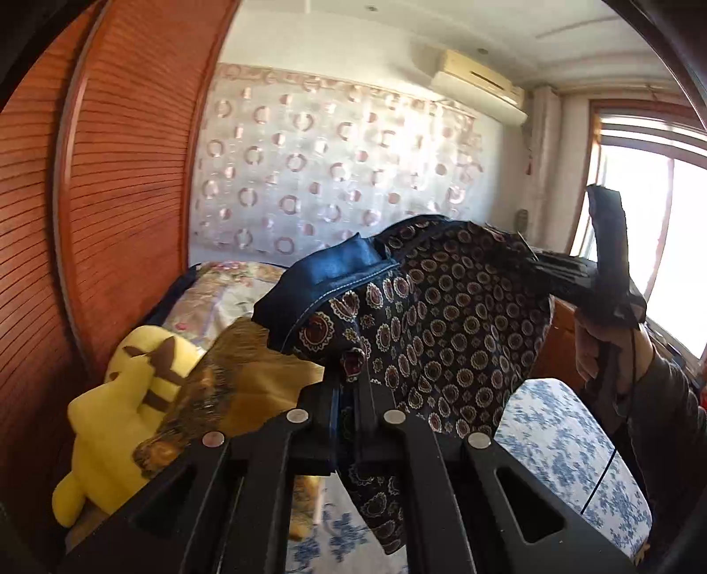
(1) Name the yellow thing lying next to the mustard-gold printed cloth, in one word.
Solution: Plush
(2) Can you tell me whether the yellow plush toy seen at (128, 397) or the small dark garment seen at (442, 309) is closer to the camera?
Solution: The small dark garment
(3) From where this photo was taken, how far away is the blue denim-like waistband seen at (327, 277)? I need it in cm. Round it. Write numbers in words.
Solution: Fourteen centimetres
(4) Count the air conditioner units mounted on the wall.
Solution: There is one air conditioner unit on the wall.
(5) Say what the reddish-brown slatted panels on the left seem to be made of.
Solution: Wood
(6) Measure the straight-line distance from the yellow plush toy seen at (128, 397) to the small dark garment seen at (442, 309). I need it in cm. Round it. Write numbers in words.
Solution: Forty-one centimetres
